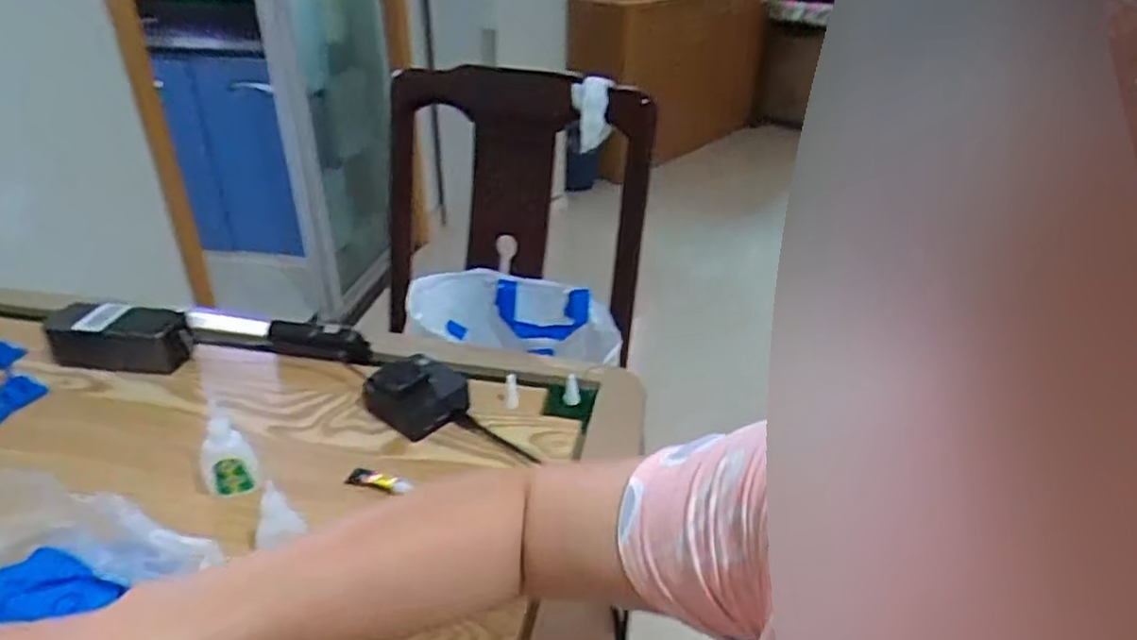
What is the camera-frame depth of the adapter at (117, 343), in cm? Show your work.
Edge pixels: (43, 331), (193, 342)
Actual size across the view ≈ 15.5 cm
Size in pixels = √((193 - 43)² + (342 - 331)²) = 150 px
Focal length ≈ 710 px
Depth = focal length × actual size / size in pixels = 710 × 15.5 / 150 = 73.4 cm
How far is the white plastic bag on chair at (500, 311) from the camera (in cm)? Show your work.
Edge pixels: (405, 301), (620, 334)
Actual size across the view ≈ 30.7 cm
Size in pixels = √((620 - 405)² + (334 - 301)²) = 218 px
Depth = focal length × actual size / size in pixels = 710 × 30.7 / 218 = 100.0 cm
